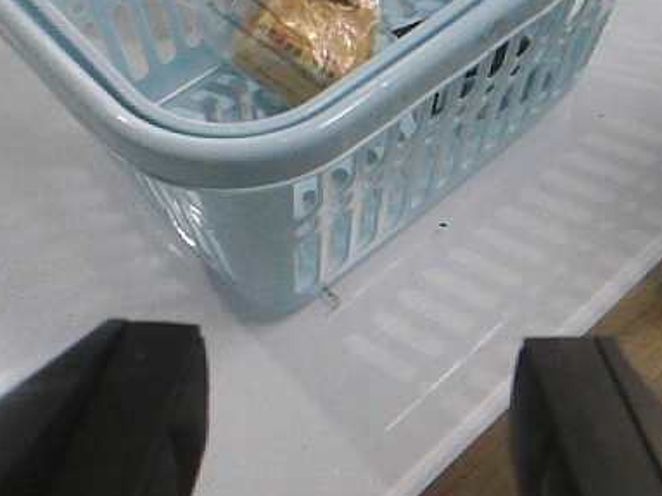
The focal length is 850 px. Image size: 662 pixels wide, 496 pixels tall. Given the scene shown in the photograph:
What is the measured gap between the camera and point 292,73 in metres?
0.460

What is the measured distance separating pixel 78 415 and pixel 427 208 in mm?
379

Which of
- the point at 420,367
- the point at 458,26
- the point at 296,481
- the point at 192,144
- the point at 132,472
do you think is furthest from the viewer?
the point at 420,367

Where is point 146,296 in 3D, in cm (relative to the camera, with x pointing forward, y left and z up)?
(45.4, 9.7, -2.5)

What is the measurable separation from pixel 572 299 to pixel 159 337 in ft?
1.203

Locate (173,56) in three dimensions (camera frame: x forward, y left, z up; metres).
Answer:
(0.501, 0.093, 0.114)

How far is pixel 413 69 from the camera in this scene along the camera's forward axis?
285 mm

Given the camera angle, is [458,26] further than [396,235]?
No

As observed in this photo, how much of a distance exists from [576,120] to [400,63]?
9.93 inches

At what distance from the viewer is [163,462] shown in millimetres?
90

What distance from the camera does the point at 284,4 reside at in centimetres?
44.8

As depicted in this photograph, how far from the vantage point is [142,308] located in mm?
451

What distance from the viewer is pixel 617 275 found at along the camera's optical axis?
451 mm

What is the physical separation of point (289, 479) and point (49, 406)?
1.064 feet

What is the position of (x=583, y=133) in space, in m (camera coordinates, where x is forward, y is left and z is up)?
(0.499, -0.151, 0.068)

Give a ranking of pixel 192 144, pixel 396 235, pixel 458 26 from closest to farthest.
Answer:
1. pixel 192 144
2. pixel 458 26
3. pixel 396 235

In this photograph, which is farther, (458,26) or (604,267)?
(604,267)

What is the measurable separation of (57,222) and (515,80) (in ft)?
0.855

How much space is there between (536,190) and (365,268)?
11.1 centimetres

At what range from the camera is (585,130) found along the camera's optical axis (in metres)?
0.500

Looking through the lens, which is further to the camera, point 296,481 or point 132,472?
point 296,481

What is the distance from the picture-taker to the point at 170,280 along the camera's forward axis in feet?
1.504

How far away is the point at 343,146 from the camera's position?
0.278 m
